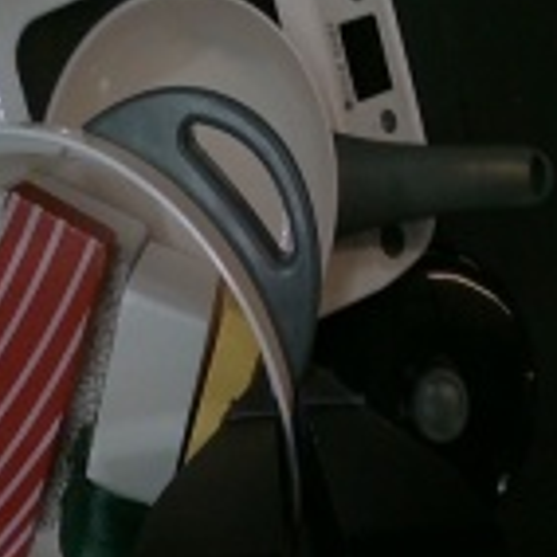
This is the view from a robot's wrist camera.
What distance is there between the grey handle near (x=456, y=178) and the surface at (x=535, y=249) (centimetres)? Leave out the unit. 8.7
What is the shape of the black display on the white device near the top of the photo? Rectangular
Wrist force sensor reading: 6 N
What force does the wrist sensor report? The wrist sensor reports a force of 6 N.
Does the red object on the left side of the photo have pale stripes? Yes, the red object has pale stripes.
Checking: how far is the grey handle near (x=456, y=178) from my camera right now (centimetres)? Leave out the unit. 25.3
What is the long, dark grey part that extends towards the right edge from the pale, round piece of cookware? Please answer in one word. Handle
